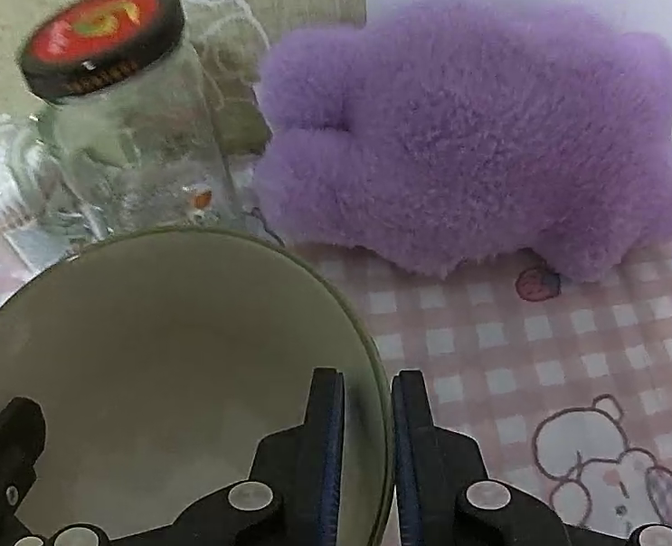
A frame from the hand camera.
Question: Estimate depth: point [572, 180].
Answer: 22.9 cm.

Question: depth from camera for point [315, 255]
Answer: 29.0 cm.

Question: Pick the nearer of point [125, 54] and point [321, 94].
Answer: Point [125, 54].

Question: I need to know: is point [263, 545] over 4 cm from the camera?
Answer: Yep.

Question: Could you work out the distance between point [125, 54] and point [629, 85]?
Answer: 21.6 cm.

